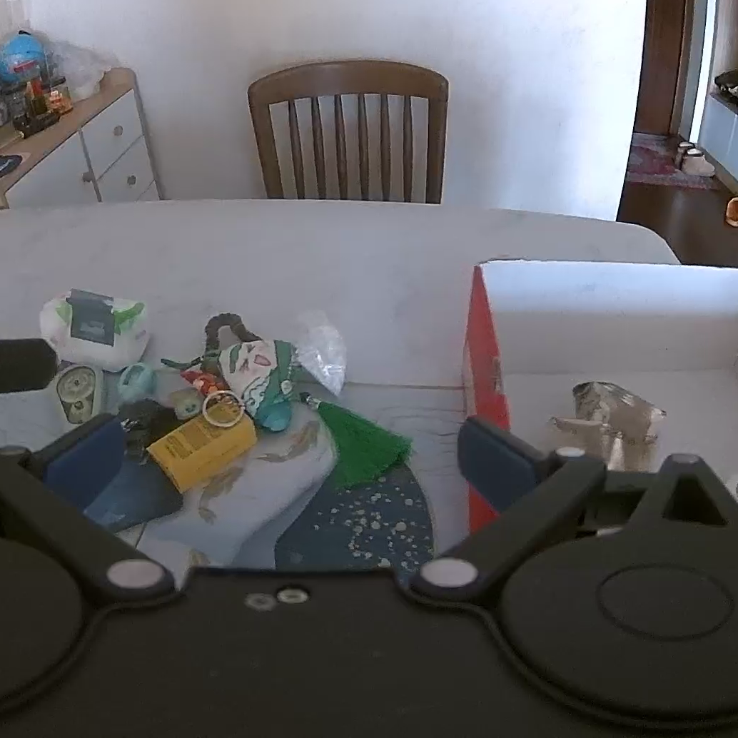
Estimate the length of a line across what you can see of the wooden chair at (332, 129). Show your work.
True size ≈ 45.4 cm
Edges: (252, 127), (446, 132)
Size in the image = √((446 - 252)² + (132 - 127)²) = 194 px
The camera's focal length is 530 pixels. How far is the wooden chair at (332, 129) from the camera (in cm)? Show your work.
Distance from the camera = focal length × true size / size in the image = 530 × 45.4 / 194 = 124.0 cm
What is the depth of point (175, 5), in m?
1.152
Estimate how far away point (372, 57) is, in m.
1.175
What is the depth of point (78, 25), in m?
1.200
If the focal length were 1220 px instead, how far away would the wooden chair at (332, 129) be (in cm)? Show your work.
Distance from the camera = focal length × true size / size in the image = 1220 × 45.4 / 194 = 285.5 cm
